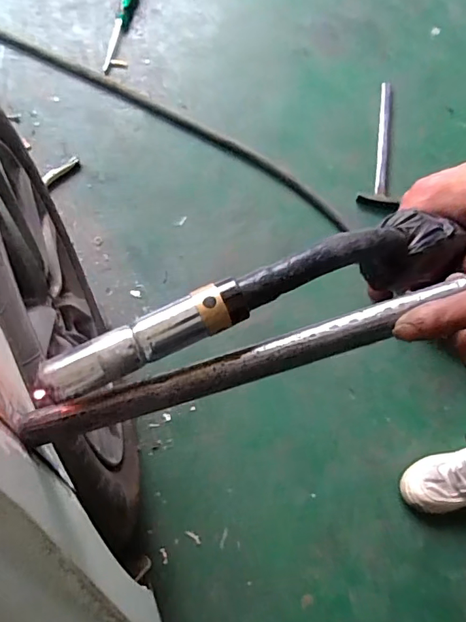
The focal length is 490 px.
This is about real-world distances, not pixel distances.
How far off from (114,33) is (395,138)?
677 mm

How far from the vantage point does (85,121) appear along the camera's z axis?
113.9cm

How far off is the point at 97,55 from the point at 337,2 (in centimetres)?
57.6

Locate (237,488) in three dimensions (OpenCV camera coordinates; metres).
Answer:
(0.011, 0.353, 0.899)

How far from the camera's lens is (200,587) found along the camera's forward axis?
808 millimetres

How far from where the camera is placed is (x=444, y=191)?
0.319 metres

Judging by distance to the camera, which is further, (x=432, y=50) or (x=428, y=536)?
(x=432, y=50)

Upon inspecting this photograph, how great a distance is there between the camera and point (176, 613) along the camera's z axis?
0.778 m

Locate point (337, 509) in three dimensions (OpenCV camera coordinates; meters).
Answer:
(0.207, 0.400, 0.912)

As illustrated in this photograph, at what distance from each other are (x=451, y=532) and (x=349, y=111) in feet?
3.097

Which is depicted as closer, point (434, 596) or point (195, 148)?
point (434, 596)

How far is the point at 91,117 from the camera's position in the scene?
114.0cm

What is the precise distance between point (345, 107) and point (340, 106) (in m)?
0.013

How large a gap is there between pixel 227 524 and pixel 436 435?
45.0 cm

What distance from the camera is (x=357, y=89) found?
1.192 metres

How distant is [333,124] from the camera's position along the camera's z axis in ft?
3.823

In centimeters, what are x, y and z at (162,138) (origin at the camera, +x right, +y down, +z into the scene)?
(-15.5, -36.6, 114.1)

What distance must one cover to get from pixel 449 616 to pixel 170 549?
1.776ft

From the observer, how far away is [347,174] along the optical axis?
1.121 metres

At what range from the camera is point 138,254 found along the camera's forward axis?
3.376 feet
